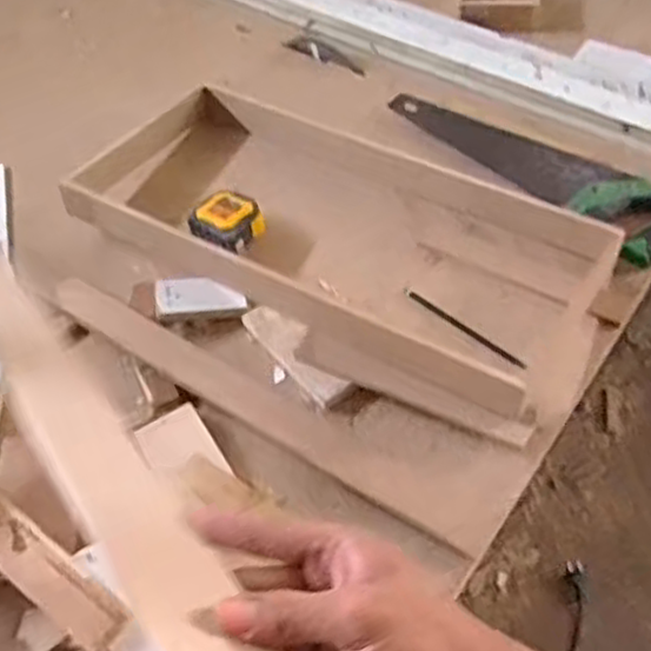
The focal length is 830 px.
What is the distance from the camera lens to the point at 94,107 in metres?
1.23

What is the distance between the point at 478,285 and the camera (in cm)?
96.3

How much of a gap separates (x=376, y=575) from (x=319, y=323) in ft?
1.68

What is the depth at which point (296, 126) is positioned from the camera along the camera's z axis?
1.15 m

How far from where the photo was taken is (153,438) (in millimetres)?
836

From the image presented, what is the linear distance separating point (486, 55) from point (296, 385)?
603mm

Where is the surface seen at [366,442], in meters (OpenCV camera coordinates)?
(0.042, 0.118, 0.839)

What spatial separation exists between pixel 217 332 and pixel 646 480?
3.400 feet

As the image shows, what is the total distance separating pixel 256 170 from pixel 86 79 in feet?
1.21

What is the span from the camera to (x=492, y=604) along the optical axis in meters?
1.45

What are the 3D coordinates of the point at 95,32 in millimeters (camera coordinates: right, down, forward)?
(-365, -466, 1313)

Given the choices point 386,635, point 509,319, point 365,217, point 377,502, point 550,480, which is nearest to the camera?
point 386,635

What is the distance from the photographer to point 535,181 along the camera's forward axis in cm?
106.0

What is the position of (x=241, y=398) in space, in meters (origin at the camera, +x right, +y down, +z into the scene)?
(-0.087, 0.076, 0.867)

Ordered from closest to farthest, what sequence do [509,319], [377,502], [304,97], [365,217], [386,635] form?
[386,635]
[377,502]
[509,319]
[365,217]
[304,97]

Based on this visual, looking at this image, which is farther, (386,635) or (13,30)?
(13,30)

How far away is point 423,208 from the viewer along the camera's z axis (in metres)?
1.04

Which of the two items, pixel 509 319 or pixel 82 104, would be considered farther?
pixel 82 104

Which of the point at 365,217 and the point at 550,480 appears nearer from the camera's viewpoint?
the point at 365,217

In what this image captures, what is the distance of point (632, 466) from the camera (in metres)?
1.61

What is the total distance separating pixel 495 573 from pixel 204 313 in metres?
0.83

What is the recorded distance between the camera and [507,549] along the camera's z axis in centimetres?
149.6

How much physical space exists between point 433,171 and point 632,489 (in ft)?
2.84
